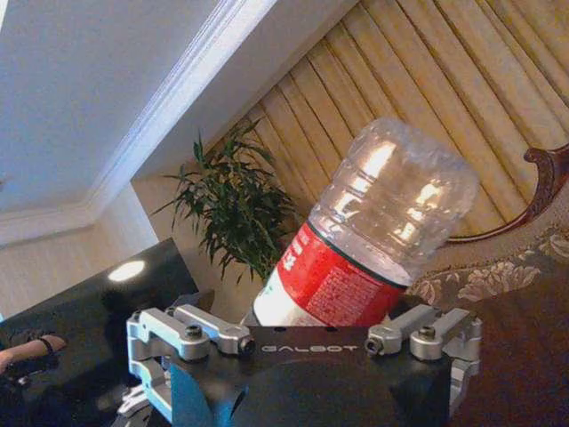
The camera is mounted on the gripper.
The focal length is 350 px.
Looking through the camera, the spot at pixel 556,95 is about 186 centimeters away.
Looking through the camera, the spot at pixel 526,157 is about 157 centimeters away.
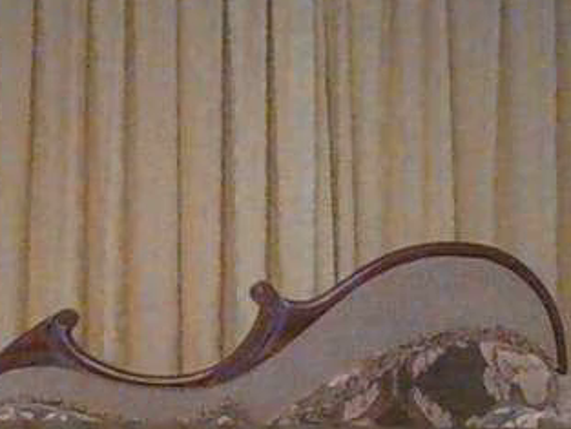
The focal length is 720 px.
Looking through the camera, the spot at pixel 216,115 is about 256 centimeters away.
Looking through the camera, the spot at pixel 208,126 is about 255 centimeters away.
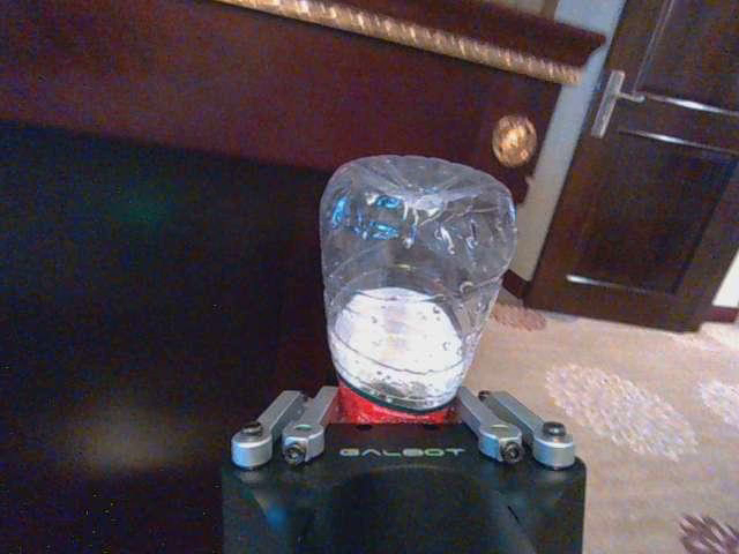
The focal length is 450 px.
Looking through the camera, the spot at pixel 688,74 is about 147 centimeters away.
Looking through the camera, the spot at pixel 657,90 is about 148 centimeters away.
